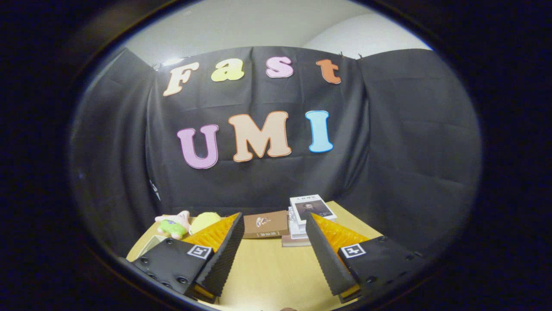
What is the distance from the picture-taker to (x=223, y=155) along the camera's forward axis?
2.684 feet

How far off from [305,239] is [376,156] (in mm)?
872

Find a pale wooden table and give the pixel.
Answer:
(267, 268)

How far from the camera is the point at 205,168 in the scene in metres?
0.821

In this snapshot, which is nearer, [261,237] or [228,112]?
[261,237]

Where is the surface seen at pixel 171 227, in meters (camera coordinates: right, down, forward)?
(-0.498, 0.355, 0.440)

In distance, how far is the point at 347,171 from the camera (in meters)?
0.918

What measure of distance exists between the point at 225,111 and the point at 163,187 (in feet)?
2.580

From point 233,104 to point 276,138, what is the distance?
357mm

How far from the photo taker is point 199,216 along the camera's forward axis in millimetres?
550

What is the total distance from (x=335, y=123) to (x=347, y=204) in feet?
2.353

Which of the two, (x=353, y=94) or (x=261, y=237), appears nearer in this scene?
(x=261, y=237)

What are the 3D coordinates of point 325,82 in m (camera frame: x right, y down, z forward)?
(0.324, -0.624, 0.795)

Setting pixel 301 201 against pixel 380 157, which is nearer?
pixel 301 201

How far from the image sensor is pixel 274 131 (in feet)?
2.714

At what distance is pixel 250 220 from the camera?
609 millimetres

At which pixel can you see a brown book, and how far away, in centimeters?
(265,223), 56.6 centimeters

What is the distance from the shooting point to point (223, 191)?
855 mm

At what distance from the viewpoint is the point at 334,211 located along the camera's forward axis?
705 millimetres
